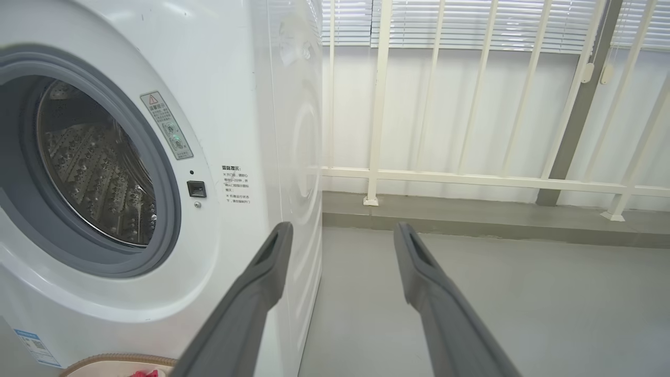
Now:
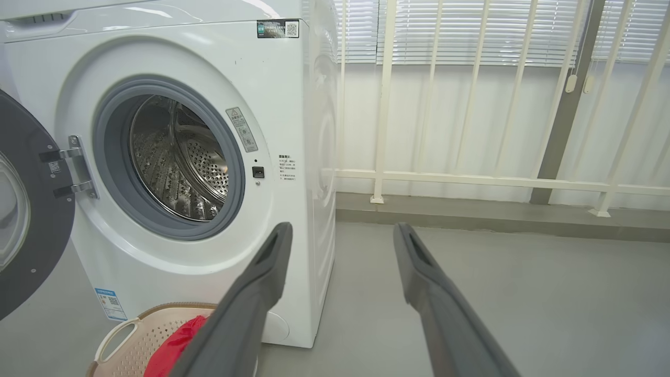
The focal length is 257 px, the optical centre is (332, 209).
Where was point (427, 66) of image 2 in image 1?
[429, 50]
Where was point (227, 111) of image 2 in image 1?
[142, 97]
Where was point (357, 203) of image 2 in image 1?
[348, 206]
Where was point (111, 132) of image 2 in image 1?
[2, 131]
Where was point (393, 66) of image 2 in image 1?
[390, 49]
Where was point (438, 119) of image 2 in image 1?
[440, 111]
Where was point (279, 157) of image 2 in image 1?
[223, 169]
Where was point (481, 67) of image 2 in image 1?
[491, 52]
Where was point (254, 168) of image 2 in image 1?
[190, 184]
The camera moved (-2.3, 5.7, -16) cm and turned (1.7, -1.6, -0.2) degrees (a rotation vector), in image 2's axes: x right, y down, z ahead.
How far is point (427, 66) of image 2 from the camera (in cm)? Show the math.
Match in image 1: (429, 50)
Lens distortion: small
Without the rotation = (429, 50) rotated by (-1.7, 1.6, 0.2) degrees = (436, 59)
Shift in x = 436 - 427 = 9 px, too small to triangulate
Estimated depth: about 130.9 cm
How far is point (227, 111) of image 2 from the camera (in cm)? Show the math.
Match in image 1: (142, 97)
Lens distortion: small
Without the rotation = (142, 97) rotated by (-1.7, 1.6, 0.2) degrees = (155, 107)
Shift in x = 155 - 227 = -72 px
Pixels from centre = 155 - 332 = -177 px
Depth = (focal length * move right - pixels from centre * move ahead) / shift = (257 * (-2.3) - (-177) * (-16)) / (-72) = (-591.1 - 2832) / (-72) = -3423.1 / (-72) = 47.5 cm
